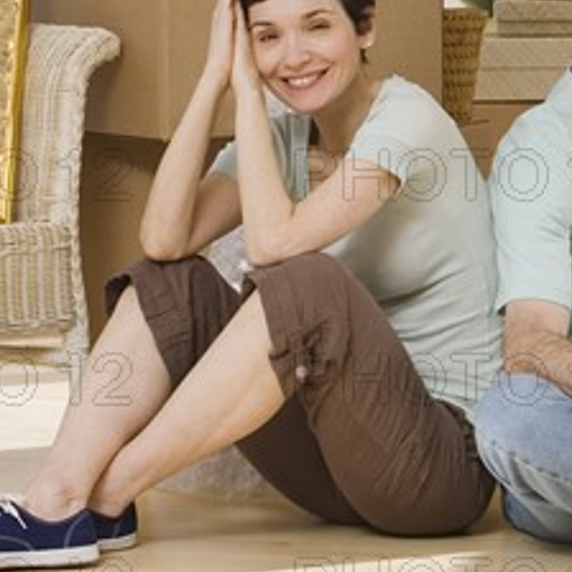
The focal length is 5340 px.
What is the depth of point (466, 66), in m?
7.508
